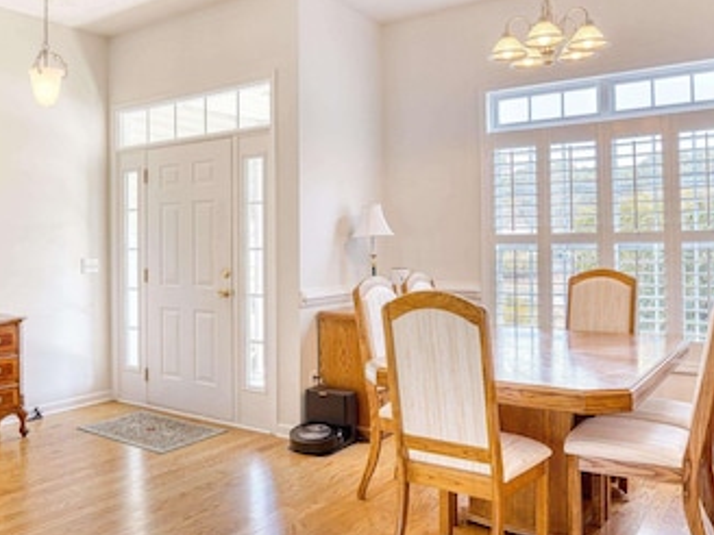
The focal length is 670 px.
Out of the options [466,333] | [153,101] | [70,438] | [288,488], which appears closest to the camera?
[466,333]

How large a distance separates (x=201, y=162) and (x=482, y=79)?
2.14m

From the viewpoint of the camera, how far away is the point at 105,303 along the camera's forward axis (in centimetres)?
542

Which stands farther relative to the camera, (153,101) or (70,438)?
(153,101)

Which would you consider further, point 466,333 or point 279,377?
point 279,377

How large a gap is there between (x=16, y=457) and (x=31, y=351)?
3.83 ft

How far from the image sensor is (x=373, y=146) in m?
5.28

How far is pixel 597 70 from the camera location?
15.3 ft

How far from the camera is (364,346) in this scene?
3.52 meters

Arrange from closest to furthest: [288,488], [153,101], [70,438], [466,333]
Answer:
1. [466,333]
2. [288,488]
3. [70,438]
4. [153,101]

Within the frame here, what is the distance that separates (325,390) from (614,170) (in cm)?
238

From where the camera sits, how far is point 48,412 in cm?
492

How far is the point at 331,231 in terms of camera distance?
4.77 metres

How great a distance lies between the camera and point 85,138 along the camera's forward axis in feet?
17.2

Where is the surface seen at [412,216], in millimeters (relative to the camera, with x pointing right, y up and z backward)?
(402, 401, -5289)

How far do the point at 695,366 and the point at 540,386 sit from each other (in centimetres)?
243

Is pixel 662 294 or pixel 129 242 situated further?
pixel 129 242

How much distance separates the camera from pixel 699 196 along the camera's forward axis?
14.5 feet

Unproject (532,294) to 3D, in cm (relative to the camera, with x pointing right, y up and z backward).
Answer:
(120, -18, -494)

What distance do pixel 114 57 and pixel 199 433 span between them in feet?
10.4

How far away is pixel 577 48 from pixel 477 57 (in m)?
1.87

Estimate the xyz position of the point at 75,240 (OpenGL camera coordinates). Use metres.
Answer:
(-2.27, 0.22, -5.18)

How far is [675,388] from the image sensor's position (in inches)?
179
